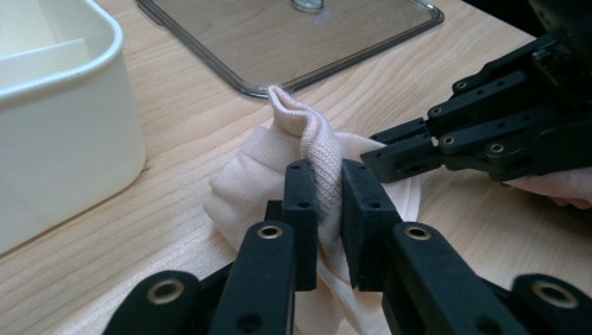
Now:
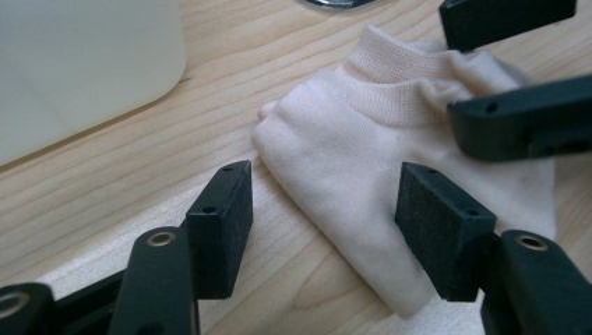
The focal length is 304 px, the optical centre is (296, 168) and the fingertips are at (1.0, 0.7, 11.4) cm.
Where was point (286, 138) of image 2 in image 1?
[225, 210]
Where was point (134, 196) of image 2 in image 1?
[105, 275]
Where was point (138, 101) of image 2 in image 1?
[106, 194]
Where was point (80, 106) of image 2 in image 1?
[57, 207]
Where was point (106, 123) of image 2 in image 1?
[78, 215]
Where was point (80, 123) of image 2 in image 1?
[55, 218]
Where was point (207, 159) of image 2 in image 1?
[167, 237]
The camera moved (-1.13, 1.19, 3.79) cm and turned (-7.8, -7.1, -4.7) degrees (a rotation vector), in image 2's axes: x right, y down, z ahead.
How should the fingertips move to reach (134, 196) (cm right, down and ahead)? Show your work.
In image 1: (105, 275)
Lens distortion: small, but the point shifts too little to triangulate reliably
Depth by eye ≈ 11.1 cm
Right of the camera = (x - centre x) × depth / focal length = (134 - 296) × 11.1 / 304 = -5.9 cm
Down from the camera = (y - centre y) × depth / focal length = (196 - 168) × 11.1 / 304 = 1.0 cm
Offset = (right, down, depth) - fingertips = (-5.9, 1.0, 11.1) - (1.0, 0.7, 11.4) = (-6.9, 0.3, -0.3) cm
Between the fingers? no
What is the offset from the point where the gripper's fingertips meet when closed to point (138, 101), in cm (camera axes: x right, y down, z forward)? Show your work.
In image 1: (106, 194)
Lens distortion: small
Without the rotation = (106, 194) rotated by (7.8, 7.1, 4.7) degrees = (155, 139)
Shift in y = 139 - 101 = 38 px
Pixels from centre = 139 - 168 = -29 px
Depth = (focal length × move down - pixels from centre × move ahead) / shift = (304 × 1.19 - (-29) × 3.79) / 38 = (361.76 - (-109.91)) / 38 = 471.67 / 38 = 12.4 cm
Right of the camera = (x - centre x) × depth / focal length = (138 - 296) × 12.4 / 304 = -6.4 cm
Down from the camera = (y - centre y) × depth / focal length = (101 - 168) × 12.4 / 304 = -2.7 cm
Offset = (right, down, depth) - fingertips = (-6.4, -2.7, 12.4) - (1.0, 0.7, 11.4) = (-7.4, -3.4, 1.0) cm
Between the fingers? no
